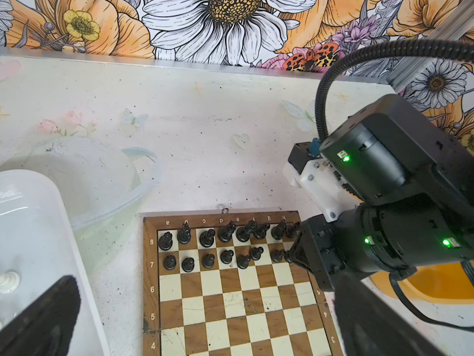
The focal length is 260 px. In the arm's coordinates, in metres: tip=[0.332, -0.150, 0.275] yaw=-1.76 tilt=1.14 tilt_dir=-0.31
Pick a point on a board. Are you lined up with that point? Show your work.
Board: pixel (233, 305)
Going straight down, the gripper lands at: (147, 340)
Error right in the picture ≈ 0.099 m
Error up in the picture ≈ 0.032 m
Picture right, in the arm's axes = (cos(yaw), sin(yaw)) = (cos(-1.76), sin(-1.76)) = (-0.188, -0.982)
Picture up, in the arm's axes = (-sin(yaw), cos(yaw)) = (0.982, -0.188)
Move = error right · picture right + error up · picture up = 0.099 · (-0.188, -0.982) + 0.032 · (0.982, -0.188) = (0.013, -0.103) m
Goal = tip + move = (0.332, -0.150) + (0.013, -0.103) = (0.345, -0.253) m
Distance to move = √(0.013² + (-0.103)²) = 0.104 m
Lined up (within 0.02 m)? 0.104 ≥ 0.02, so no
